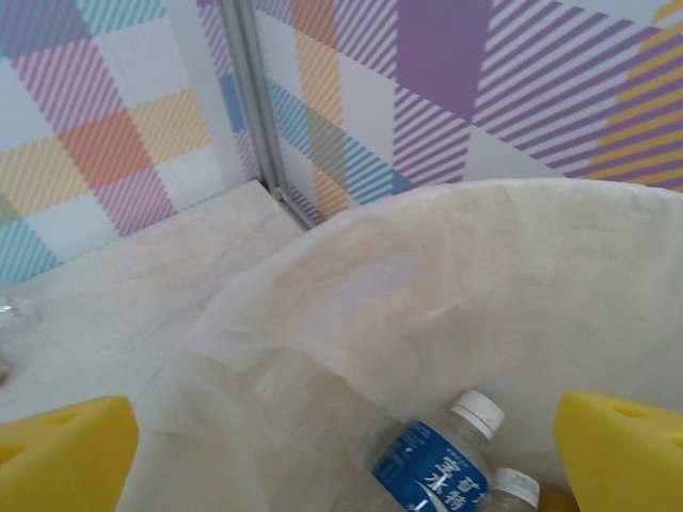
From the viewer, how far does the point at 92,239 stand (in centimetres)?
60.6

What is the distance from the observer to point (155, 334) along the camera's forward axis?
0.50 m

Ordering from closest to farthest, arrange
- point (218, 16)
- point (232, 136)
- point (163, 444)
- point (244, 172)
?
point (163, 444) → point (218, 16) → point (232, 136) → point (244, 172)

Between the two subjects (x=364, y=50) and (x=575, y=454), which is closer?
(x=575, y=454)

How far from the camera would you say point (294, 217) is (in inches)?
25.67

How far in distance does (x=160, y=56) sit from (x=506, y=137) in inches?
17.45

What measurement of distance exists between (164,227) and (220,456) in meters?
0.55

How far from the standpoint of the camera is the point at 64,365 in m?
0.48

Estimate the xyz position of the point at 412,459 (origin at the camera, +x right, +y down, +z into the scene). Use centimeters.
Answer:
(4.7, 12.6, 25.9)

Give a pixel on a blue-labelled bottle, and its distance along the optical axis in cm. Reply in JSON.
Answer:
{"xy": [432, 467], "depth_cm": 25.2}

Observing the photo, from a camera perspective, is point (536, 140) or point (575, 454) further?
point (536, 140)

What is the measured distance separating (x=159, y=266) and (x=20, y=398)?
0.694 ft

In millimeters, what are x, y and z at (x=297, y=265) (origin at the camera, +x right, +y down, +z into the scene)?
(-14, 3, 154)

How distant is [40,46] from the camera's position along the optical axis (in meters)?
0.45

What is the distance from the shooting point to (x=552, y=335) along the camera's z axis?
0.769 feet

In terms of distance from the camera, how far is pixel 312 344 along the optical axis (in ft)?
0.56

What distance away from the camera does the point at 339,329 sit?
0.18 metres

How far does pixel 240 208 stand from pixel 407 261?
0.49 meters
